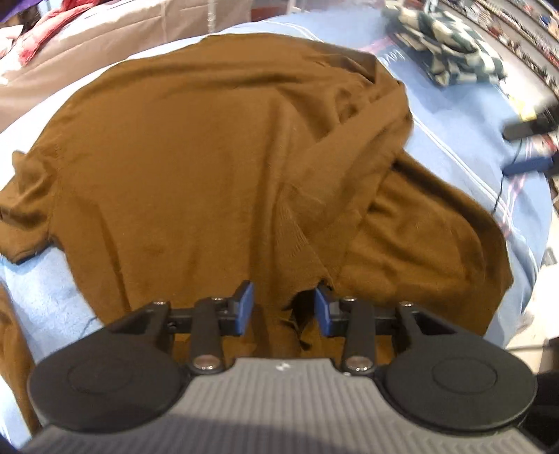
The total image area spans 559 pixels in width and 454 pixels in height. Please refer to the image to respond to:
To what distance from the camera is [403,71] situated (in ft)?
1.182

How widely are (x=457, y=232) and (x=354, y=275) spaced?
0.130 m

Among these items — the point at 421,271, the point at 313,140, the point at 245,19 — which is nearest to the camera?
the point at 421,271

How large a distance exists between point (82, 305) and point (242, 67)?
311mm

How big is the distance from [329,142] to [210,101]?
13.3 cm

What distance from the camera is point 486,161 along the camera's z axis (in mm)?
293

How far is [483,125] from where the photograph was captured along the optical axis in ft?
1.052

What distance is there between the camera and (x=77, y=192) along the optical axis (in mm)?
176

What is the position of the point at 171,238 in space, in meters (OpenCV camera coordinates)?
(-0.081, 0.007, 0.184)

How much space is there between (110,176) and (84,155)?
0.049 m

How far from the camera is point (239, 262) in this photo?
187mm

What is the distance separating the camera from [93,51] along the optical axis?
23.20 inches

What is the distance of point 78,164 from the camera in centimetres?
18.8

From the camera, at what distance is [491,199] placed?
10.18 inches

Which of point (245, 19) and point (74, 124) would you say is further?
point (245, 19)

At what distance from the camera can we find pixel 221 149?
22.4 cm

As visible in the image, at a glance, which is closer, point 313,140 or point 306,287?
point 306,287

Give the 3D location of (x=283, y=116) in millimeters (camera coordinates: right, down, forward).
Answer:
(3, -114, 252)

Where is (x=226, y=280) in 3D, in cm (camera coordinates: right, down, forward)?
(-3.8, 3.6, 18.1)

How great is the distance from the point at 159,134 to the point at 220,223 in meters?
0.111

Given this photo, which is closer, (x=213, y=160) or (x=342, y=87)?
(x=213, y=160)

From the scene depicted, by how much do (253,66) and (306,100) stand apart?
0.324 ft

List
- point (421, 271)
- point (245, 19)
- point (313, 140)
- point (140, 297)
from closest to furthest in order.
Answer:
point (140, 297), point (421, 271), point (313, 140), point (245, 19)
